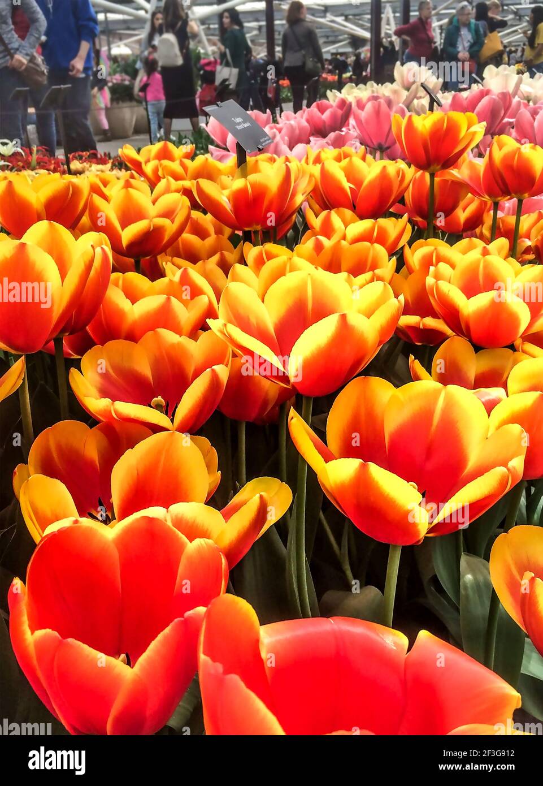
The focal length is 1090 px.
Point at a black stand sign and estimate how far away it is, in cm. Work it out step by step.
Position in the image: (239, 133)
Edge pixels: (230, 100), (249, 241)
Size in pixels = sqrt((249 - 230)^2 + (241 - 100)^2) = 142 px
Actual size: about 22.0 cm
Distance = focal length * actual size / size in pixels = 1090 * 22.0 / 142 = 168.9 cm
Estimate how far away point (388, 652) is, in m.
1.266
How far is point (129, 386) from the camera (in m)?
1.412
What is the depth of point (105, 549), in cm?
127.8
